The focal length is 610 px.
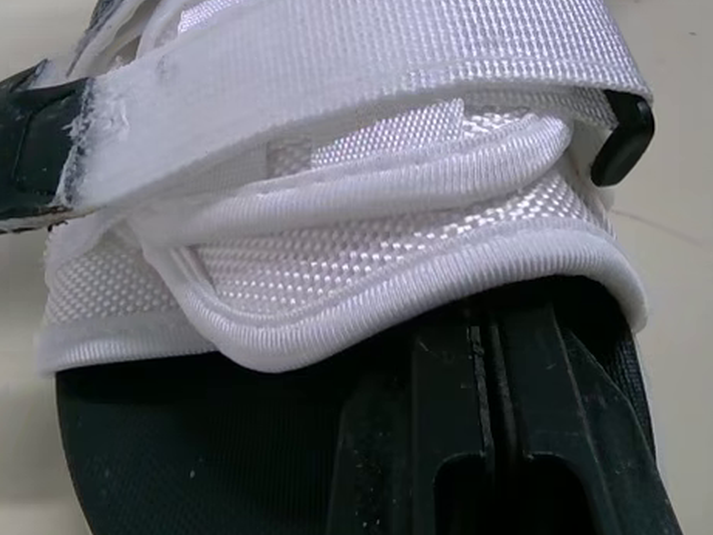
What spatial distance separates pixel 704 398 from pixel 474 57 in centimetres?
7.3

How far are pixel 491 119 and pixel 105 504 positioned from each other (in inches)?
3.20

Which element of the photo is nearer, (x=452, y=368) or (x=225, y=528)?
(x=452, y=368)

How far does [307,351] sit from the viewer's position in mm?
71

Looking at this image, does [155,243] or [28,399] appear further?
[28,399]

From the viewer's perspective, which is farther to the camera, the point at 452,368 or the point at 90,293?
the point at 90,293

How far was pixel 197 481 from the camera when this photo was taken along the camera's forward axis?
0.093m

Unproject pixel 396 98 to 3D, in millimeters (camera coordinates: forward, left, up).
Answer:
(70, -5, 20)

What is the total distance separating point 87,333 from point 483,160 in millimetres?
70

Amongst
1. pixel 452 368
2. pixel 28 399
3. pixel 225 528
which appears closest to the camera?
pixel 452 368

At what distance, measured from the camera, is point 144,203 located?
8.3cm

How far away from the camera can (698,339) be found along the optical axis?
0.107 meters

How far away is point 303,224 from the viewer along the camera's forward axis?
0.073 metres

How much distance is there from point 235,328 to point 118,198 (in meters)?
0.023

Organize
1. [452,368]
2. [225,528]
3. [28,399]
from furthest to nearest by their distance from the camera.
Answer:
[28,399] > [225,528] > [452,368]

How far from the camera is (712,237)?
119 mm

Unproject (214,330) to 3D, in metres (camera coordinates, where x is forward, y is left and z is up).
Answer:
(0.079, 0.018, -0.008)

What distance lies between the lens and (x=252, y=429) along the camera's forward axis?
9.0 centimetres

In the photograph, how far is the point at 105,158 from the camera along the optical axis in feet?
0.269

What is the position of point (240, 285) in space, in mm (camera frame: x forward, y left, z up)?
(78, 14, -2)

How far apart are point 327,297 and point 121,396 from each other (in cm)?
5.0

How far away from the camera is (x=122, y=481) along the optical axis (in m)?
0.098

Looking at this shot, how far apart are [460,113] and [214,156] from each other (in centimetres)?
3.0
